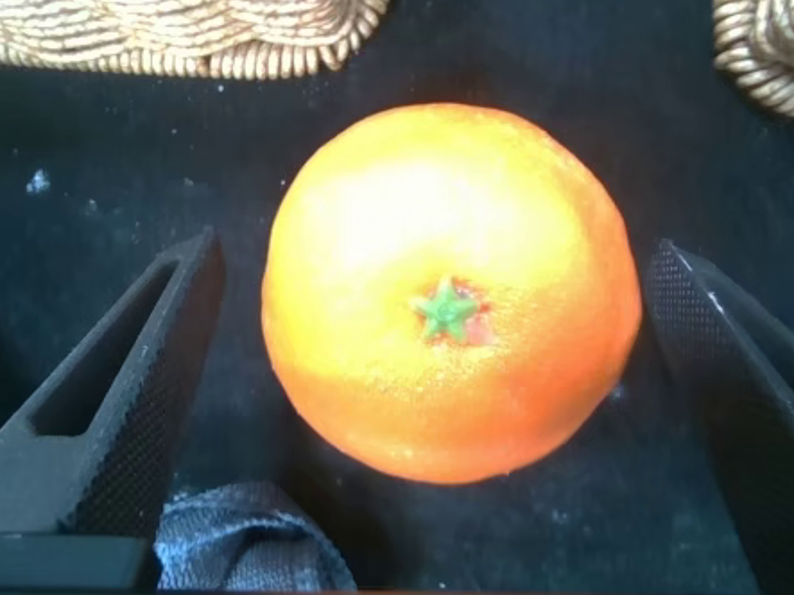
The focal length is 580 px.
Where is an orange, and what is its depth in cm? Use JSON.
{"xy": [452, 300], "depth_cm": 9.3}
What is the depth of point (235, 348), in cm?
15.0
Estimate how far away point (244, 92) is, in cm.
14.4
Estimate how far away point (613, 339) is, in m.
0.10
